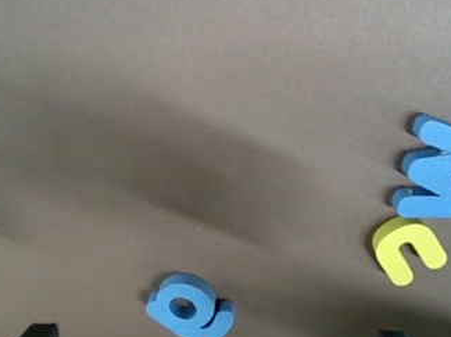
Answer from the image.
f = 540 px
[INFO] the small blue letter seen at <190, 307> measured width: 0.034 m.
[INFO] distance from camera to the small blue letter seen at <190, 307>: 0.222 m.
